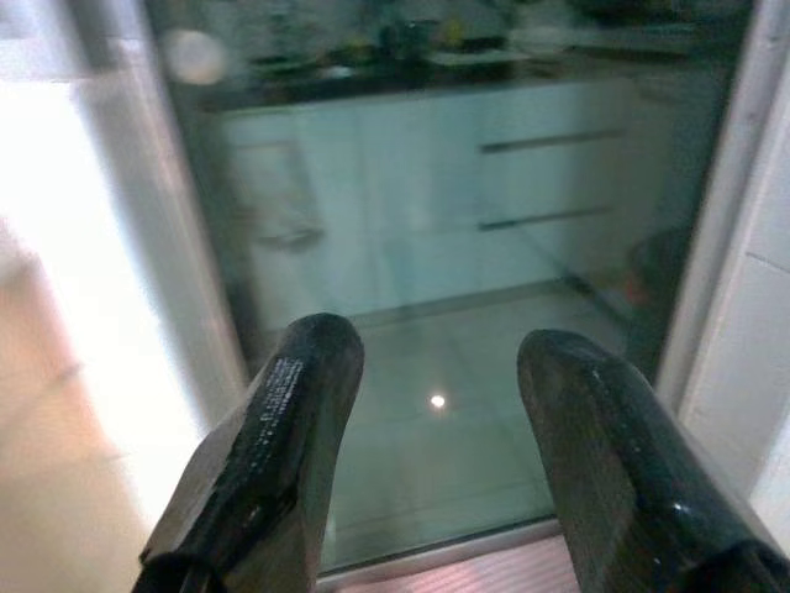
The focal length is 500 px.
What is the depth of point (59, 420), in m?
0.34
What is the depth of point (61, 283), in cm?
33.3
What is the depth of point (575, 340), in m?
0.09
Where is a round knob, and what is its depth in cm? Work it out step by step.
Pixel: (193, 56)
Edges: (166, 57), (227, 57)
Size in pixels = 227 - 166 = 61 px
Real size: about 5.2 cm
Depth = focal length * real size / size in pixels = 500 * 5.2 / 61 = 42.6 cm
